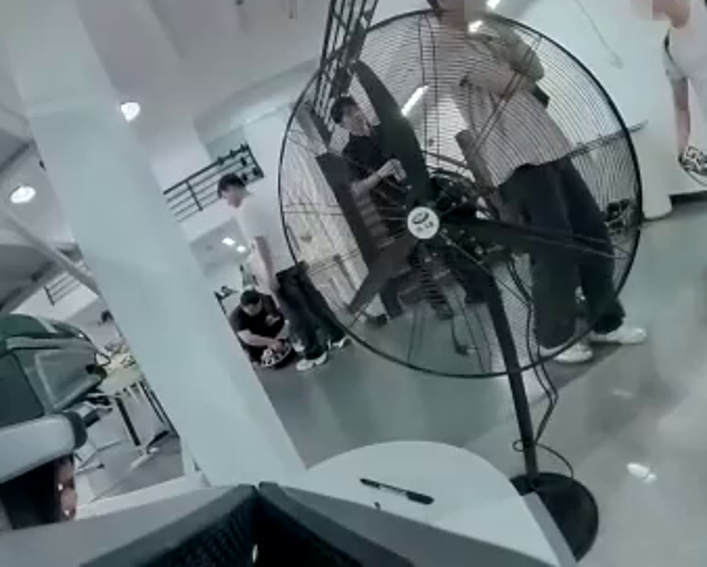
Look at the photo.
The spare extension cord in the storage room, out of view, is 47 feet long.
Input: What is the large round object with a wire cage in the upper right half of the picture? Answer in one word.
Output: Fan
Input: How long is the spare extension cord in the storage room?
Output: 47 feet
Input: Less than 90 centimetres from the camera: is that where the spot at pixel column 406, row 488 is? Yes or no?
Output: Yes.
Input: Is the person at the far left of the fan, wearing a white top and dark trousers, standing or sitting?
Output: The person is standing.
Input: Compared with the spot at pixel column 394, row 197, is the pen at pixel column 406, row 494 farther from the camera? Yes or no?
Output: No.
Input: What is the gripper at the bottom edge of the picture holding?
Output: Nothing that can be seen
